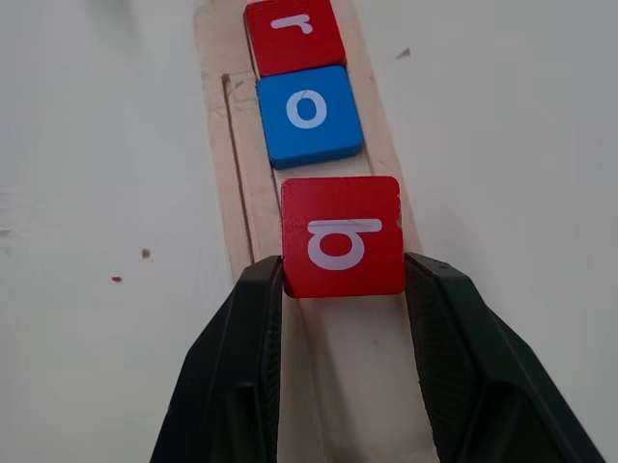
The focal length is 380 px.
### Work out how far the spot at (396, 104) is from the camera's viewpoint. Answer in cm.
14.3

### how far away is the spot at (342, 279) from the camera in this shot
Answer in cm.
9.5

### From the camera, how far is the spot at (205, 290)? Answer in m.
0.131

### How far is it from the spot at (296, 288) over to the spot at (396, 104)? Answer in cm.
8.6

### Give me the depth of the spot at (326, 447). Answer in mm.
108

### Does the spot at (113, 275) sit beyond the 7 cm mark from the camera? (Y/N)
Y.

